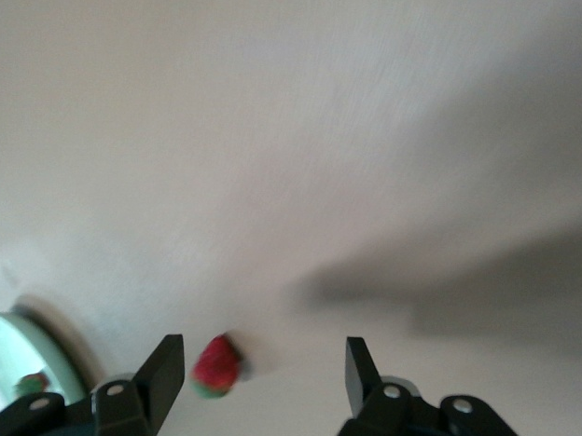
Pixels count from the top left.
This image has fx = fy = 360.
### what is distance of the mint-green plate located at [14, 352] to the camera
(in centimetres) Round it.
40 centimeters.

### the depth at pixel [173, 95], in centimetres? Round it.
20 centimeters.

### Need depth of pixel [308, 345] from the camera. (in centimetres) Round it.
21 centimeters.

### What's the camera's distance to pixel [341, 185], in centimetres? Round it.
17 centimeters.

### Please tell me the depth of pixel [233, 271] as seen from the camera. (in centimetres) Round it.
22 centimeters.

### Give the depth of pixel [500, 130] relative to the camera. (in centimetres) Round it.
13 centimeters.

